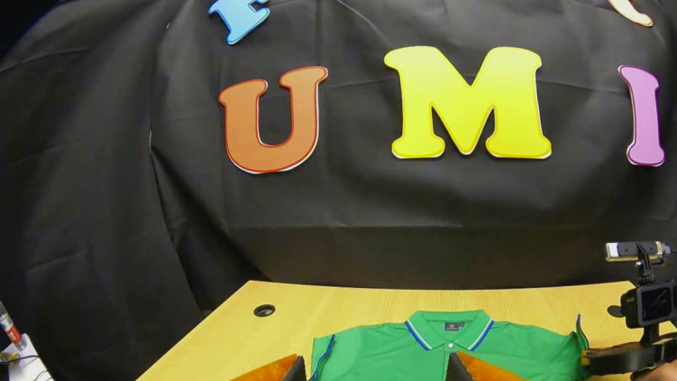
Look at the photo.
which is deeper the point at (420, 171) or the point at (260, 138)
The point at (260, 138).
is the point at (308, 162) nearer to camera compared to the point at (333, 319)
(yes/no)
No.
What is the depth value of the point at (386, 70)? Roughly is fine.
Roughly 602 mm.
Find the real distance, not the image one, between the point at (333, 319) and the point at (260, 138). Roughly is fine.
Roughly 517 mm.
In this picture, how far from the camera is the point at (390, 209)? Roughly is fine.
Roughly 615 mm.
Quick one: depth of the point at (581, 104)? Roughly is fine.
Roughly 448 mm.
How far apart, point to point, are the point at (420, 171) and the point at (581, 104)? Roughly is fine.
Roughly 428 mm.
